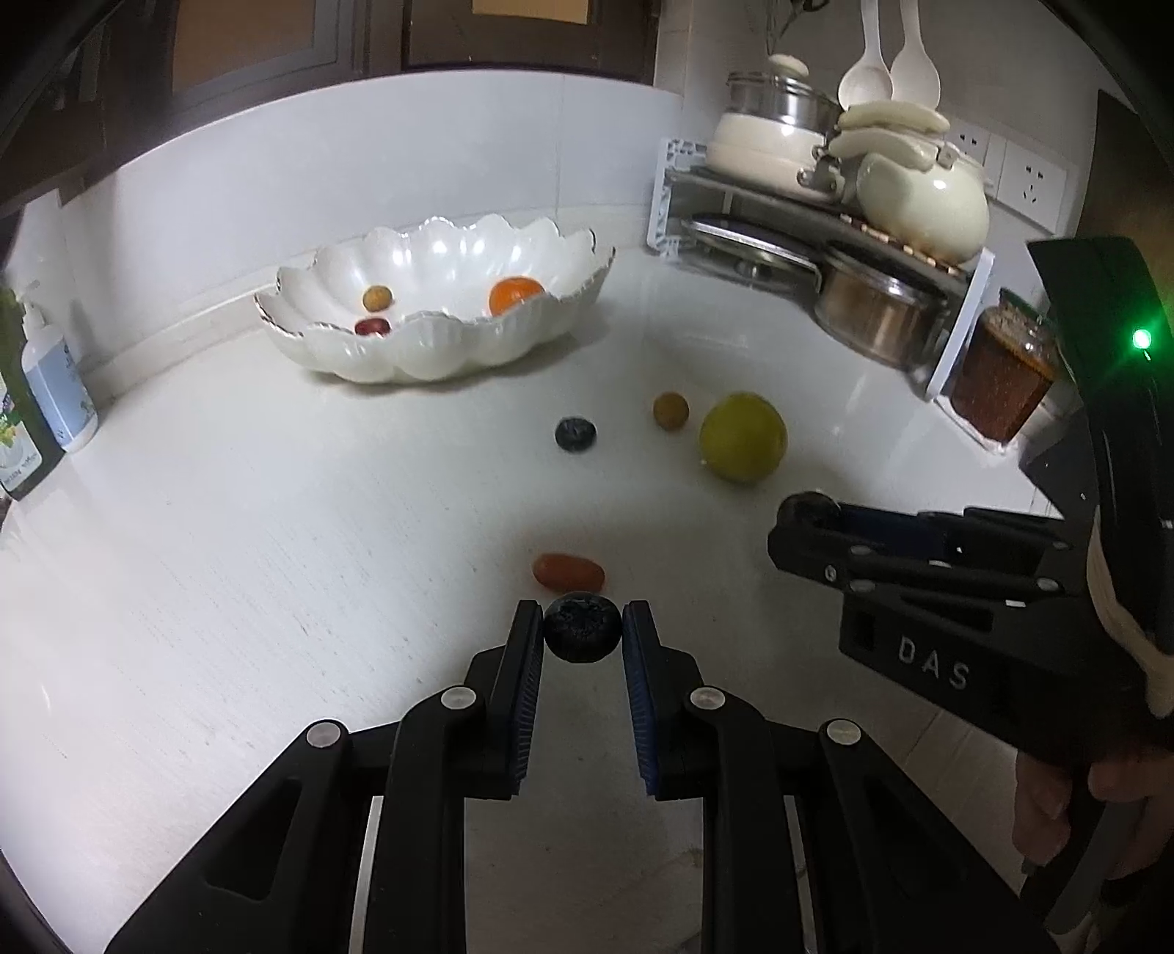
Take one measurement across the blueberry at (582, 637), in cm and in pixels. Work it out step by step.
True span ≈ 1.9 cm
Edge pixels: (582, 592), (582, 662)
Span in the image = 662 - 592 = 70 px
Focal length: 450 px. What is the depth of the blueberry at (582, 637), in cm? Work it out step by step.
Distance = focal length · true span / span in the image = 450 · 1.9 / 70 = 12.2 cm
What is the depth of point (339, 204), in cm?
34.7
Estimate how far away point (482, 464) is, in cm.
23.9
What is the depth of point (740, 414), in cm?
21.6
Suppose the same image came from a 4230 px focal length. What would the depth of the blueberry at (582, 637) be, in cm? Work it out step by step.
Distance = focal length · true span / span in the image = 4230 · 1.9 / 70 = 114.8 cm
